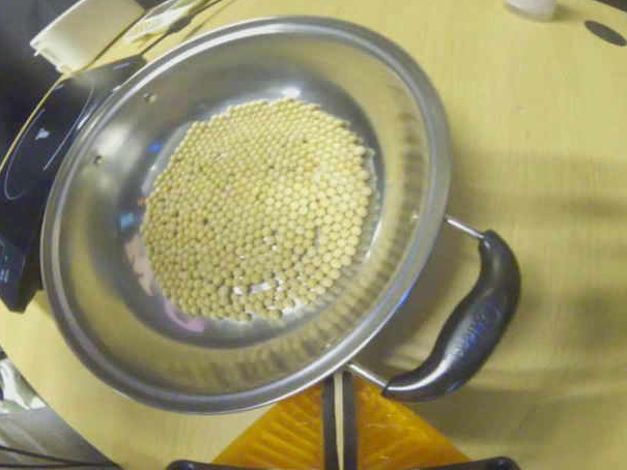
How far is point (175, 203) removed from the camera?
0.245m

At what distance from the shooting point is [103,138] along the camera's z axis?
23.5 centimetres

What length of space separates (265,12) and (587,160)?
0.422 meters

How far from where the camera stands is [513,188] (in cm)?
18.5

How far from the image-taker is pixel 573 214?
16.7cm

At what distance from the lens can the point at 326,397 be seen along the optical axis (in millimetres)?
117

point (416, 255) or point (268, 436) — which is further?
point (416, 255)

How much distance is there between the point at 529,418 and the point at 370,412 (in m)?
0.115

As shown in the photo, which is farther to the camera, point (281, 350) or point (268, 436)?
point (281, 350)

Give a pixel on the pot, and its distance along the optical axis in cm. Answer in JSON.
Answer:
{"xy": [109, 175], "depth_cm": 24.8}

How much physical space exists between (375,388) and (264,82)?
0.252m

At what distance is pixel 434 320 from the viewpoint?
17.5 cm

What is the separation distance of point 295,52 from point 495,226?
0.192 m

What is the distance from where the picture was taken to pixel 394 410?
0.107 meters

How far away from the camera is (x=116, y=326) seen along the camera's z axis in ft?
0.634

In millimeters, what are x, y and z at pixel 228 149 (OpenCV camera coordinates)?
(-67, -75, 245)

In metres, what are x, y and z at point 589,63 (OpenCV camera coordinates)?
(0.263, -0.198, 0.196)

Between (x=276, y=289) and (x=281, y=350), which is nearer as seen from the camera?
(x=281, y=350)
